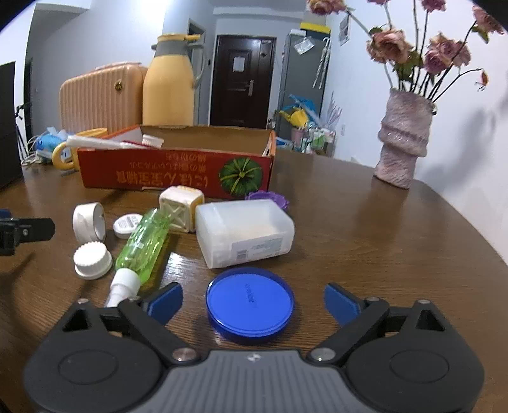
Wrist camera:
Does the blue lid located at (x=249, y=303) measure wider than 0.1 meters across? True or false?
False.
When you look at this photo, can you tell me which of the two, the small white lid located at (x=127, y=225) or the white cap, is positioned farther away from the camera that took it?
The small white lid is the more distant one.
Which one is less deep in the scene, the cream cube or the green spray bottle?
That would be the green spray bottle.
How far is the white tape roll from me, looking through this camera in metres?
About 0.195 meters from the camera.
